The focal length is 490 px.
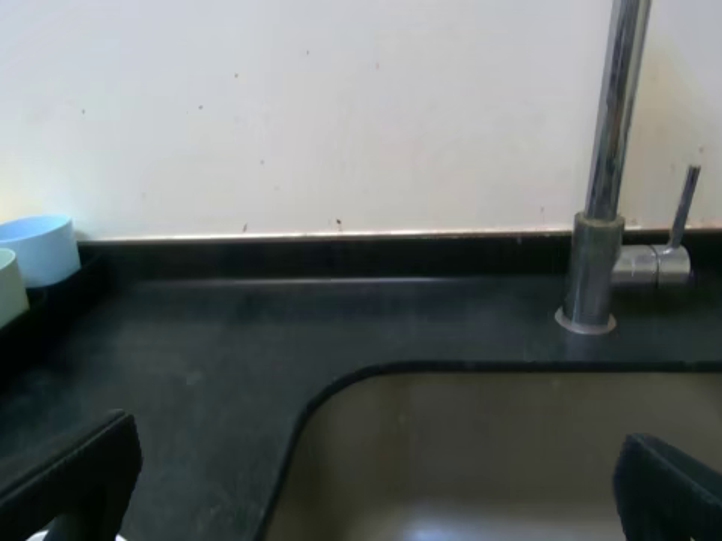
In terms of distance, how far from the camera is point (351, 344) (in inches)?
15.97

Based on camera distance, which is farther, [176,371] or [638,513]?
[176,371]

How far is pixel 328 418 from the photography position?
13.46 inches

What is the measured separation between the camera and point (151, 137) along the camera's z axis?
0.49 meters

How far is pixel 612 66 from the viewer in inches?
13.52

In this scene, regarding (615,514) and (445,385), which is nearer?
(615,514)

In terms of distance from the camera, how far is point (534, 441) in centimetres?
31.1

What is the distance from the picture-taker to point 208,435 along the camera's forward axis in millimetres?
329

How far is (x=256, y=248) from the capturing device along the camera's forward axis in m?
0.51

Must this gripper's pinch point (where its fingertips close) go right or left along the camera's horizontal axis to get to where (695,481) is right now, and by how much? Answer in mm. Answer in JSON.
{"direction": "right", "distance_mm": 49}

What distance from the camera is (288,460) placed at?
0.30 m

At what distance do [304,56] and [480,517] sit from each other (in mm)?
392

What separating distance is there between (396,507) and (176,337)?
25.7cm

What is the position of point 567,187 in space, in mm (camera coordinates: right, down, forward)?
(200, -81, 469)

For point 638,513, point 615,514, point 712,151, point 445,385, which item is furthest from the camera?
point 712,151

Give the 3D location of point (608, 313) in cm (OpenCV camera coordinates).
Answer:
(20.6, 3.6, 40.3)

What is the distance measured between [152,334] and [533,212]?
377mm

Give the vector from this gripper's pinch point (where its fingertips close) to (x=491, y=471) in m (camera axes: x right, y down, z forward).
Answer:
(0.075, 0.086, 0.196)

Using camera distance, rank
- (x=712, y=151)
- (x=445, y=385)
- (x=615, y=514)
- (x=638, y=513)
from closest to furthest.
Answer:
(x=638, y=513), (x=615, y=514), (x=445, y=385), (x=712, y=151)

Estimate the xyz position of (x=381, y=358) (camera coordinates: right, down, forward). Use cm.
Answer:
(1.6, 6.9, 38.8)

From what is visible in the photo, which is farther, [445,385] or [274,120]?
[274,120]

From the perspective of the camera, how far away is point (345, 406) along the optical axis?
35.1cm

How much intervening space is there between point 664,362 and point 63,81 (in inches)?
22.70

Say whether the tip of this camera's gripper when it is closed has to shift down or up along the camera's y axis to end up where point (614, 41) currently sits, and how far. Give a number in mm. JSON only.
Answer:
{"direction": "up", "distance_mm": 197}

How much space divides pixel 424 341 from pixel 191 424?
185mm

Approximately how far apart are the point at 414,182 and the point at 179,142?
0.23 meters

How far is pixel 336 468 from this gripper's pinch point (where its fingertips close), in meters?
0.23
